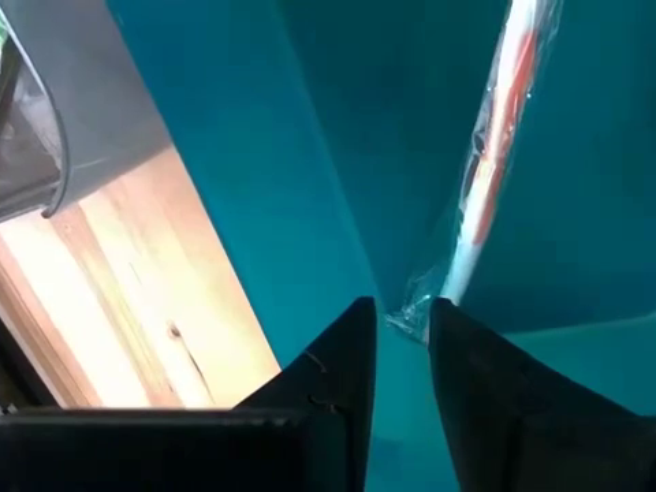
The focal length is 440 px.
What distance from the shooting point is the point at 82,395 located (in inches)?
10.76

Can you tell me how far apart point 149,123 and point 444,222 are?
10.2 centimetres

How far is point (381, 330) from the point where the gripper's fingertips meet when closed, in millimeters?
78

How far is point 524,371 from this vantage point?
0.068 metres

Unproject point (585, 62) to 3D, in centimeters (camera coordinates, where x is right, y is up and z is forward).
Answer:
(7.9, 5.6, 12.9)

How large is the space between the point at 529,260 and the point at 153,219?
6.25 inches

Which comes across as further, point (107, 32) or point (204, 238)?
point (204, 238)

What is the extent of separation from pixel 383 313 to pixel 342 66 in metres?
0.096

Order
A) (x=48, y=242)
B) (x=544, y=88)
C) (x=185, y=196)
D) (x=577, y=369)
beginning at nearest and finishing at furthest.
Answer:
(x=544, y=88), (x=577, y=369), (x=185, y=196), (x=48, y=242)

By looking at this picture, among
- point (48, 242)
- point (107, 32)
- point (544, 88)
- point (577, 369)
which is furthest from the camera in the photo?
point (48, 242)

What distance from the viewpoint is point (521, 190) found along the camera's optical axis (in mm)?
151

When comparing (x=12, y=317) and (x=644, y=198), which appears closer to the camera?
(x=644, y=198)

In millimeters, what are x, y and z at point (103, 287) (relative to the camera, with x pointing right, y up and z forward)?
(-112, -21, 229)

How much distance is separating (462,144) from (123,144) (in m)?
0.104

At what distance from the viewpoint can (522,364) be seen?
0.230 ft

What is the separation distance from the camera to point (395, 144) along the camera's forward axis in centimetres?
15.6

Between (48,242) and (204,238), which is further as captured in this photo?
(48,242)

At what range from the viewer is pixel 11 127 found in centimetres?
20.0

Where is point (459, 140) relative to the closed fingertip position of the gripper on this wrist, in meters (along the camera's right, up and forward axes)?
(0.027, 0.057, 0.041)

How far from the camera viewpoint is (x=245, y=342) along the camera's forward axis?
218mm

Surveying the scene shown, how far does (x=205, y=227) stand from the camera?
0.196m

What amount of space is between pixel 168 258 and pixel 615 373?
0.192 metres

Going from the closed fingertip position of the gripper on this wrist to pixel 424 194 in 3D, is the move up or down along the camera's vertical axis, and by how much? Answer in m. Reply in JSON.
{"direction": "up", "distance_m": 0.039}

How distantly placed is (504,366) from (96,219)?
0.651 ft

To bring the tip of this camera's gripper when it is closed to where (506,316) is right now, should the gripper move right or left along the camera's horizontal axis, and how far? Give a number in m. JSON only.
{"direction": "right", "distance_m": 0.053}

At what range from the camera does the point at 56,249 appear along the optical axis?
227 mm

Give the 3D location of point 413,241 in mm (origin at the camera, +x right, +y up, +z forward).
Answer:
(33, 2, 170)
